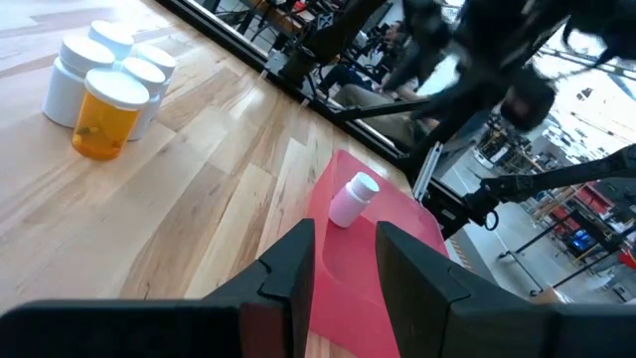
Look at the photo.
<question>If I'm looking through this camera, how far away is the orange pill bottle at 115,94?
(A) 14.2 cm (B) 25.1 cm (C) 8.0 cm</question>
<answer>(B) 25.1 cm</answer>
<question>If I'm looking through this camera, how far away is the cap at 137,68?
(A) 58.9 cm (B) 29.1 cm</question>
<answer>(B) 29.1 cm</answer>
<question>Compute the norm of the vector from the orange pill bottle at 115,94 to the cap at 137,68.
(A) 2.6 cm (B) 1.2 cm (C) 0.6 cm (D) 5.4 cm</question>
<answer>(D) 5.4 cm</answer>
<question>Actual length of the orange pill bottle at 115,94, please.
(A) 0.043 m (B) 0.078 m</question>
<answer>(B) 0.078 m</answer>
